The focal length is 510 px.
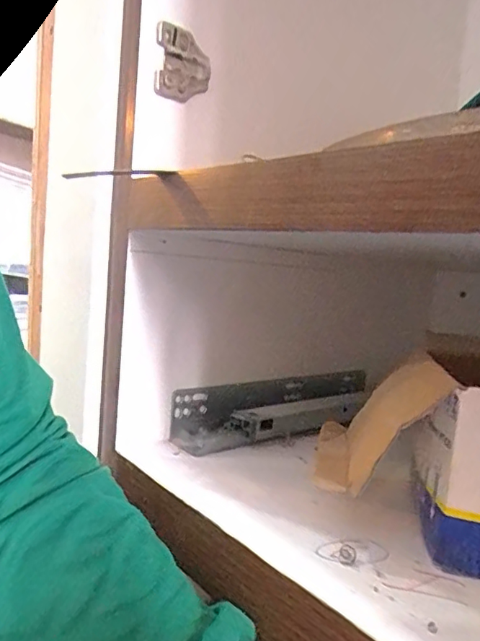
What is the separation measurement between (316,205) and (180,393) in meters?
0.251

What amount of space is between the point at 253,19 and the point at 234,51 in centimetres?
3.3

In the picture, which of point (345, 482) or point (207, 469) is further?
point (207, 469)

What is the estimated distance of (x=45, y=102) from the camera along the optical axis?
496mm

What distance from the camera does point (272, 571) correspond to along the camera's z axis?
276 millimetres

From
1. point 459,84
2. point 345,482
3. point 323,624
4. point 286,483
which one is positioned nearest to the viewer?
point 459,84

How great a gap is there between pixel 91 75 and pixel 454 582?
447 millimetres

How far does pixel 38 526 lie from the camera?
11.62 inches

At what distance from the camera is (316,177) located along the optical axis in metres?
0.256

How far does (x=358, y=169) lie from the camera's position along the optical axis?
23.7cm

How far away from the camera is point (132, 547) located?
0.992ft

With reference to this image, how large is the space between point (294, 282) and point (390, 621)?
35.0cm

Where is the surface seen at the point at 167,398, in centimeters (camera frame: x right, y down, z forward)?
(-6.3, 6.7, 44.4)

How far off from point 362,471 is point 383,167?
0.172 meters

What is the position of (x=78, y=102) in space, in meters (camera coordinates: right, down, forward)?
(-0.139, -0.188, 0.442)

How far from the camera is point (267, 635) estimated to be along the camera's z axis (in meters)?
0.277

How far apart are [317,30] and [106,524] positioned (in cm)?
33.9

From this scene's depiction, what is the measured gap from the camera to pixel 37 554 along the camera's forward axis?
287 mm

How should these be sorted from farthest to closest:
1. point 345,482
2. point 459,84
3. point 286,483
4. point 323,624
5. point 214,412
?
point 214,412
point 286,483
point 345,482
point 323,624
point 459,84

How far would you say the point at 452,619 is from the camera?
0.244m

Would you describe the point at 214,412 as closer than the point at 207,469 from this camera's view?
No

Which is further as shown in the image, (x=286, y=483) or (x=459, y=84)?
(x=286, y=483)

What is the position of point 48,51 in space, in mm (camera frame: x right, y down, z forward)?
(-182, -256, 488)
